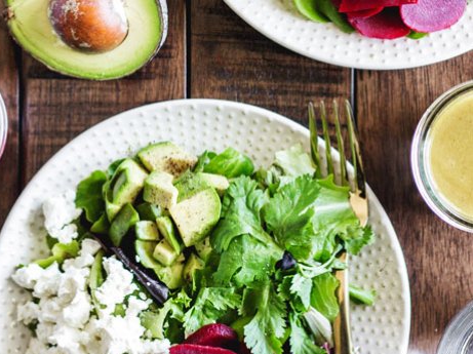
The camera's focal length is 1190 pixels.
the crumbled white cheese near (61,217) breadth ... 18 mm.
breadth of the avocado slice near (166,158) ... 15 mm.
length (the avocado slice near (166,158)) ... 29 mm.
